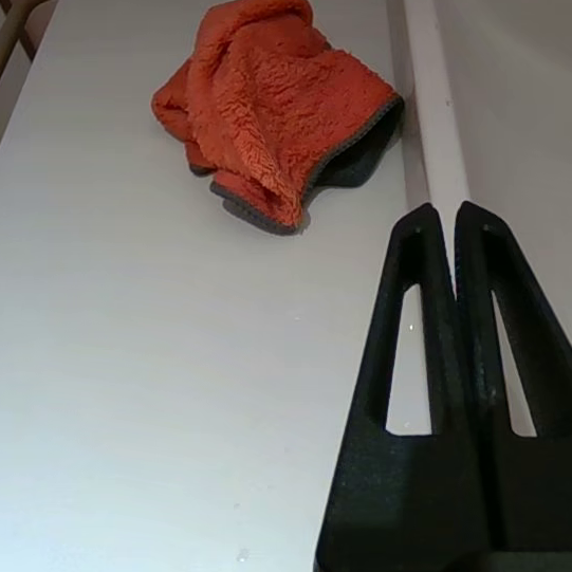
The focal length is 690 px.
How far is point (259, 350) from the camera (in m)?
0.288
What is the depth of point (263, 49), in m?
0.321
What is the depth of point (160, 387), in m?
0.279
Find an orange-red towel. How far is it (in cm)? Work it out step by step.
Pixel: (280, 112)
Edge pixels: (197, 33), (346, 186)
Apparent span = √((346 - 197)² + (186 - 33)²) = 214 px
Real span ≈ 10.0 cm
Distance from the camera = focal length · real span / apparent span = 690 · 10.0 / 214 = 32.2 cm
